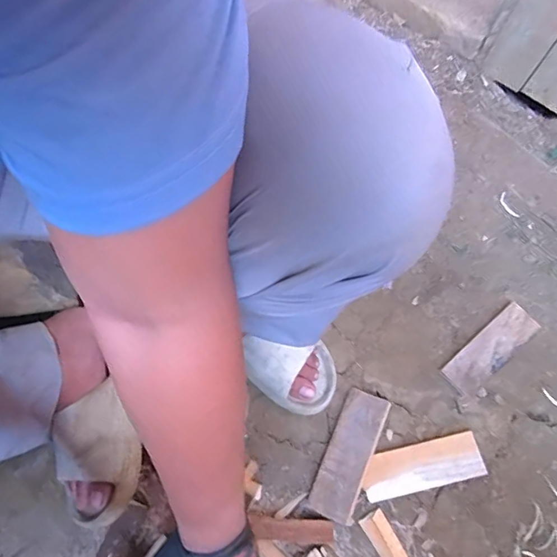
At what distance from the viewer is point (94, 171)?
169 millimetres

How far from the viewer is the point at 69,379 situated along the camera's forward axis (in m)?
0.55

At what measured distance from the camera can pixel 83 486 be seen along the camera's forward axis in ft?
1.80

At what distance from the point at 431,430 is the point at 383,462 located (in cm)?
9.0

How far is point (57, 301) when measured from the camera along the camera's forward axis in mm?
608

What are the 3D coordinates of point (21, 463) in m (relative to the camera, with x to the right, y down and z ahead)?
(-0.372, 0.268, 0.619)

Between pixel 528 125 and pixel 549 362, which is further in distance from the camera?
pixel 528 125

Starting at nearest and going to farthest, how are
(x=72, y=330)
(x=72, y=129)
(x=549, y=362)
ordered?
(x=72, y=129) → (x=72, y=330) → (x=549, y=362)

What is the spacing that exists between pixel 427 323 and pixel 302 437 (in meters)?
0.28

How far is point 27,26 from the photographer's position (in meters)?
0.14

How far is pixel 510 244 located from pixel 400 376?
0.32m

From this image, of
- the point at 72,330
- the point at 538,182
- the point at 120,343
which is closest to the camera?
the point at 120,343

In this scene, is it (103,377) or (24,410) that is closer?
(24,410)

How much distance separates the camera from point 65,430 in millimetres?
543

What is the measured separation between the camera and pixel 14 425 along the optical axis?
20.65 inches

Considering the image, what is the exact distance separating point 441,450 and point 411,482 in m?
0.07

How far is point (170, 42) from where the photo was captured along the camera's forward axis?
0.15 meters

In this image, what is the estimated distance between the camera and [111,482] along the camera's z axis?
540mm

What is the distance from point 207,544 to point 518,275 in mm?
643

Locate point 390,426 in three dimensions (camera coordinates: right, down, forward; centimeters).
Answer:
(17.0, 22.4, 65.0)

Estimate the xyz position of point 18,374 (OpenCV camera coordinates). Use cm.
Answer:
(-31.0, 11.5, 51.0)

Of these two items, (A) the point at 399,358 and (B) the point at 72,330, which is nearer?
(B) the point at 72,330

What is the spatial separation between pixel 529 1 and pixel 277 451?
33.56 inches
